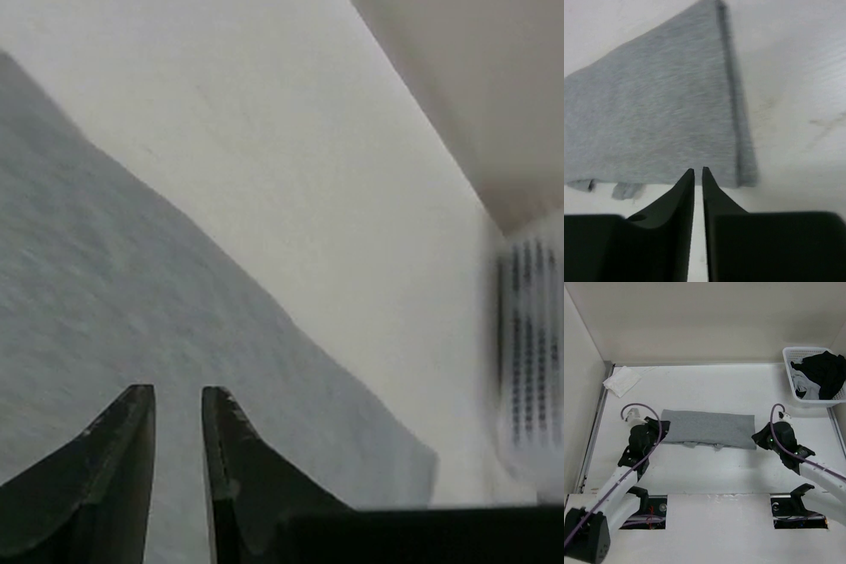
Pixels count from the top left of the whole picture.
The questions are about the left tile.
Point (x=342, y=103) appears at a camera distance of 20.5 inches.
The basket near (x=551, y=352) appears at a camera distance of 28.6 inches.
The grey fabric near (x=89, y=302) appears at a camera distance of 11.2 inches.
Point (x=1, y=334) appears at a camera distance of 9.6 inches.
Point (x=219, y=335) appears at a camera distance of 14.0 inches.
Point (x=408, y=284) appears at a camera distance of 22.7 inches.
